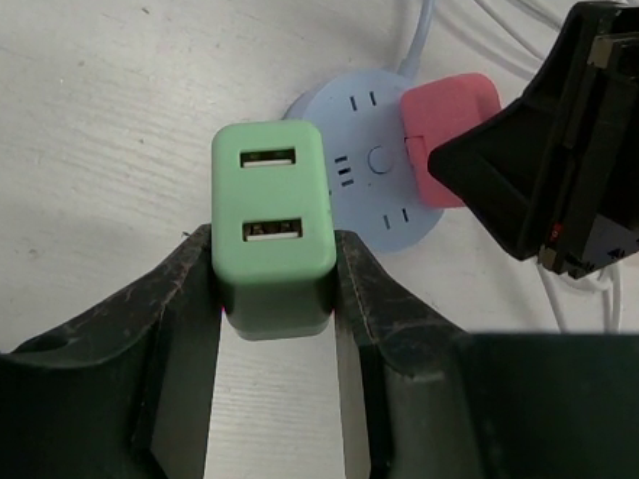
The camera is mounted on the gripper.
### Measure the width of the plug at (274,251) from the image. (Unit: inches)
approx. 1.0 in

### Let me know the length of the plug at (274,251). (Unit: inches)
approx. 2.1 in

